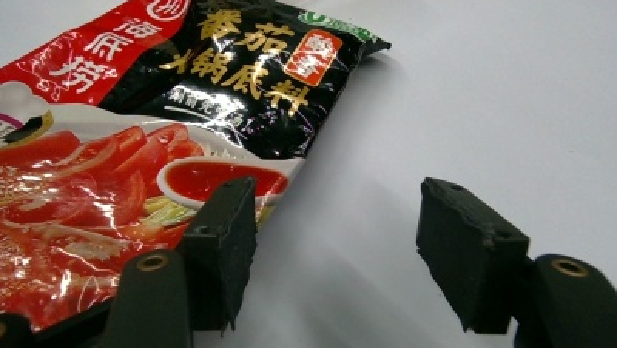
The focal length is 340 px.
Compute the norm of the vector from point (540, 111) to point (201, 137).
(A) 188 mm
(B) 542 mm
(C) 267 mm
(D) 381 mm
(A) 188 mm

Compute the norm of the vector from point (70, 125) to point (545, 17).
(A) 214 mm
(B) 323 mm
(B) 323 mm

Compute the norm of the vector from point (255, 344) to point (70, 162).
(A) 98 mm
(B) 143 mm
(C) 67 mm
(A) 98 mm

